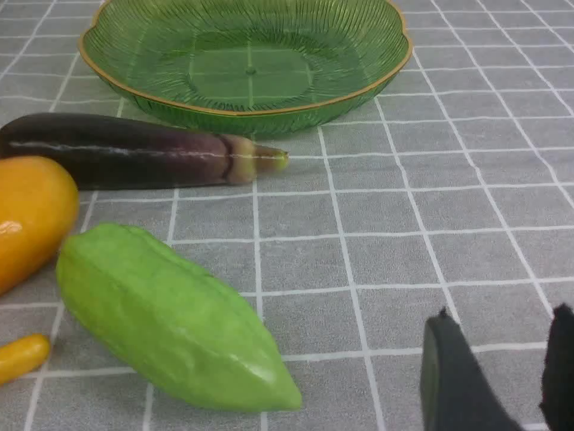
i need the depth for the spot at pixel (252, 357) 20.4 centimeters
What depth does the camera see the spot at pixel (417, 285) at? 27.6 centimeters
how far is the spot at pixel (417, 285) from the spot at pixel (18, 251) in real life 19.3 centimeters
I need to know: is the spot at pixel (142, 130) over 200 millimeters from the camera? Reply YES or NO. YES
